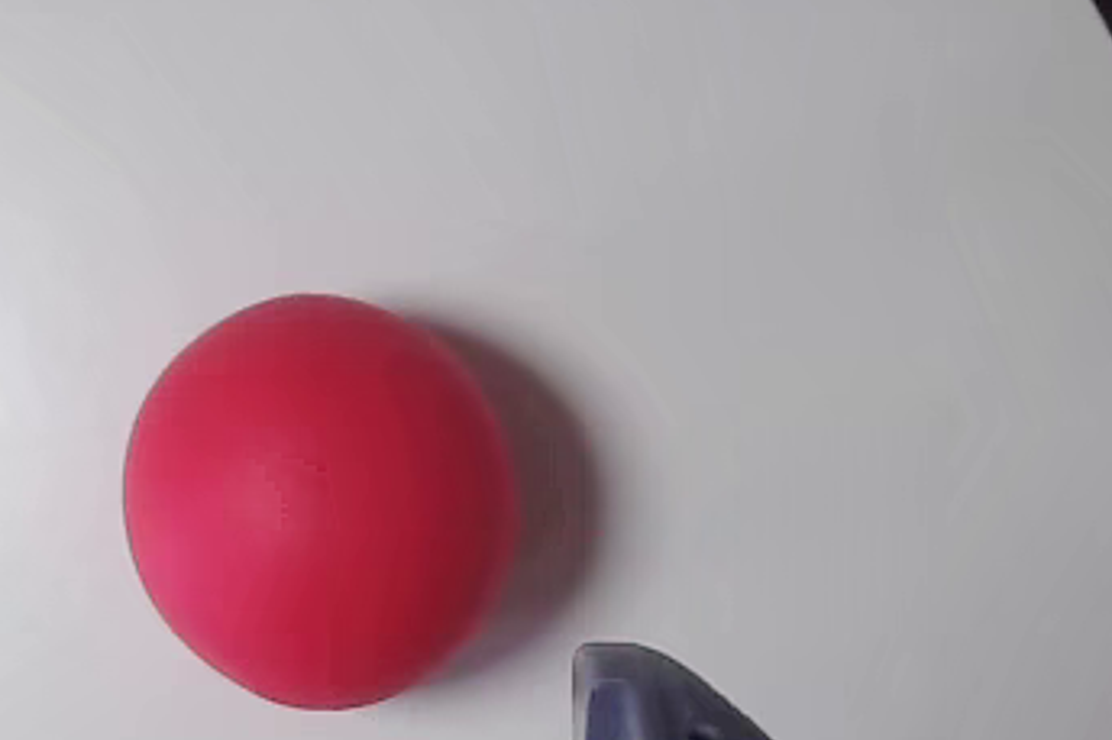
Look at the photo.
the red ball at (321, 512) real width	0.059 m.
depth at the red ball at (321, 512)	0.247 m.
